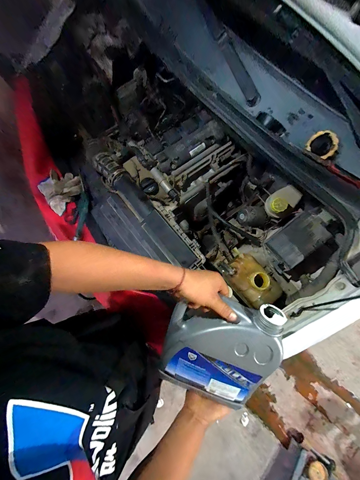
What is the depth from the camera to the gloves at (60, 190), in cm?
68.9
